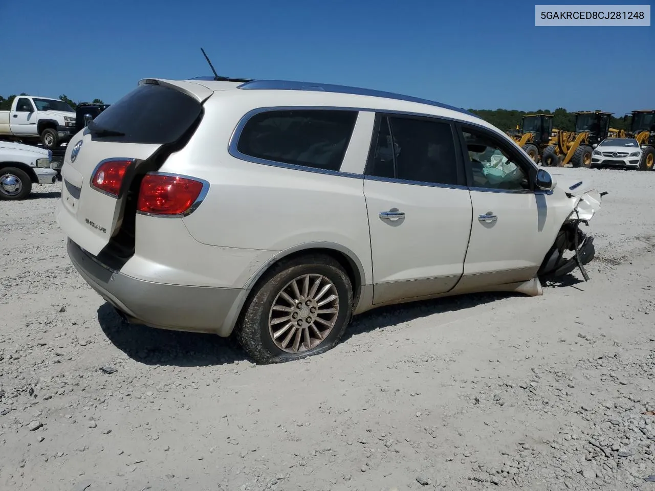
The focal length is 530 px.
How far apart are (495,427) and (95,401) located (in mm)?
2319

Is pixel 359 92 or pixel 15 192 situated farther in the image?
pixel 15 192

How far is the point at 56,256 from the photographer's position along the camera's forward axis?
5930 mm

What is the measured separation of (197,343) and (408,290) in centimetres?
165

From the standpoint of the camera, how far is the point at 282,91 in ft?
11.5

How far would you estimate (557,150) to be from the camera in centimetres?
2711

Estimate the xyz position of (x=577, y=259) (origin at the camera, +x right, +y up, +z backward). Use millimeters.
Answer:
(2543, -138, -5395)

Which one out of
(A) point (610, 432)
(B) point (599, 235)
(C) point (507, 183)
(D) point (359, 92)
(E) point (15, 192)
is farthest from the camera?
(E) point (15, 192)

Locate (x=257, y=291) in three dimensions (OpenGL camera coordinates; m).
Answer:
(-0.44, -0.29, -3.37)

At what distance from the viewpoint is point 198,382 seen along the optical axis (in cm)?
338

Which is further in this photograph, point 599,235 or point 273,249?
point 599,235

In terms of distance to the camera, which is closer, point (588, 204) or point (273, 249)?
point (273, 249)

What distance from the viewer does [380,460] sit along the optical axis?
2.71 metres

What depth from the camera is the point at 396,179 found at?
389 cm

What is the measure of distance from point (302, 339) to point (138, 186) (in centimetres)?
149

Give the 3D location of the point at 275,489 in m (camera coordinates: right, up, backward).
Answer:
(-0.24, -1.14, -2.48)

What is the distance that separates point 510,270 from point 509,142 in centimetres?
114

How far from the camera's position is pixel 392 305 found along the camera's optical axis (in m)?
4.88

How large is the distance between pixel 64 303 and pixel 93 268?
4.82ft

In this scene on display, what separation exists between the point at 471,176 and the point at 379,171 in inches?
38.8

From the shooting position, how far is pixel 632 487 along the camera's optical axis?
254 cm

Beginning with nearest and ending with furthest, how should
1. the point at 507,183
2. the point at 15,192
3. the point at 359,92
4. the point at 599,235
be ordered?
the point at 359,92, the point at 507,183, the point at 599,235, the point at 15,192

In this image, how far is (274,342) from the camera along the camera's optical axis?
3.53m
